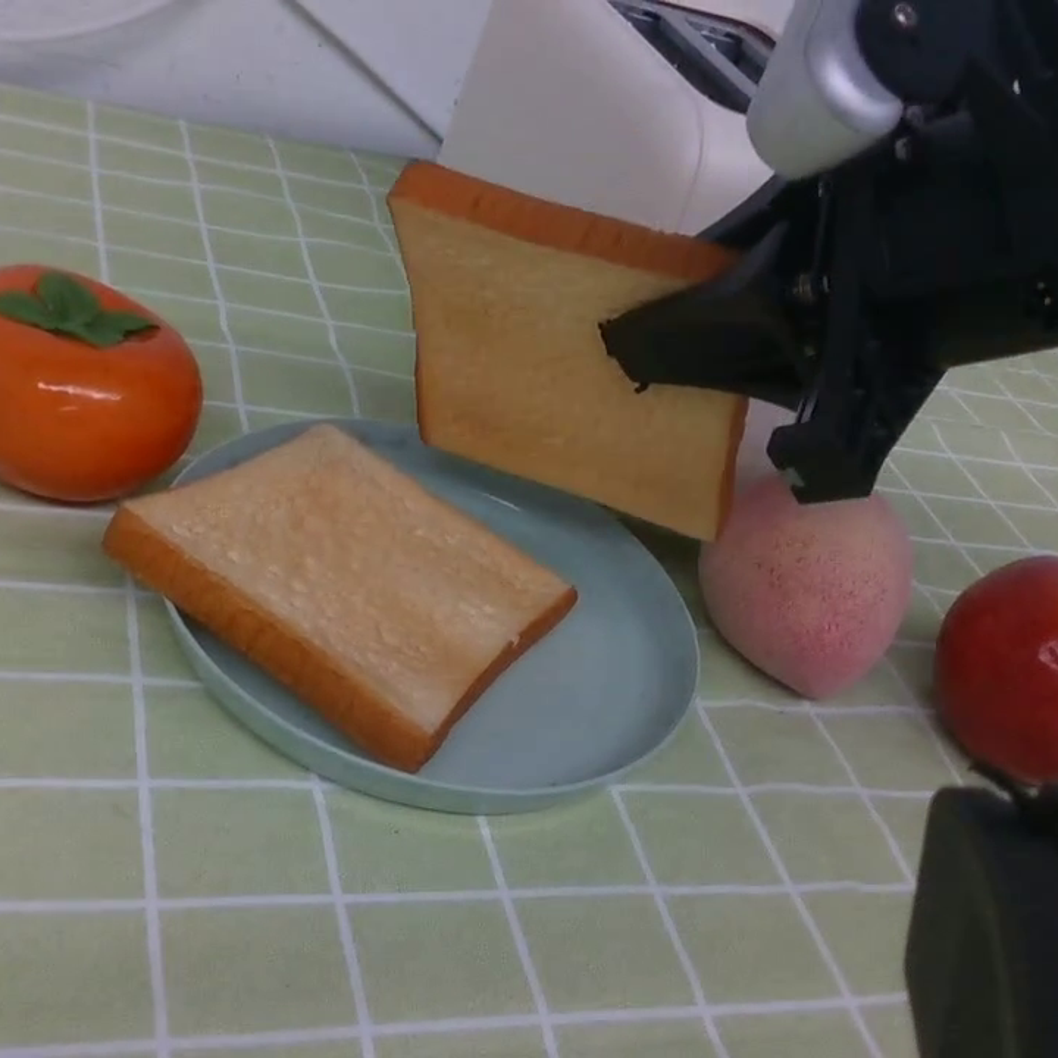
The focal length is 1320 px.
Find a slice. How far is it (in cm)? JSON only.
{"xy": [381, 604], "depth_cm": 40.1}
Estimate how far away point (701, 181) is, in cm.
44.8
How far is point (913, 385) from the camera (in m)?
0.337
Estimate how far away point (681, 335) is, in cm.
38.1
